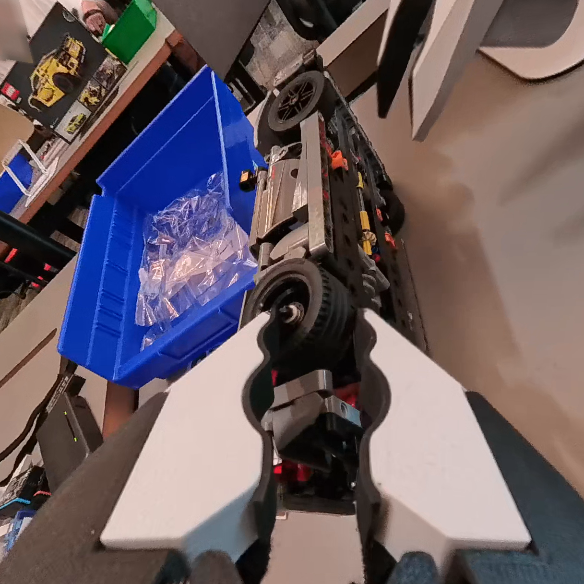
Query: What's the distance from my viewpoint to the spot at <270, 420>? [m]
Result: 0.134 m
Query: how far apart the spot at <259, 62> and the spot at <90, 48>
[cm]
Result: 155.3 cm
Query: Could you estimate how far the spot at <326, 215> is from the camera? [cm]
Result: 17.8 cm
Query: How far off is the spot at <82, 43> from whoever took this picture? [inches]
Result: 64.8 in
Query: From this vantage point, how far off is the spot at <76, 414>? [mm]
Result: 381 mm
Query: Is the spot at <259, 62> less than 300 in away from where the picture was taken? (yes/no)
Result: yes
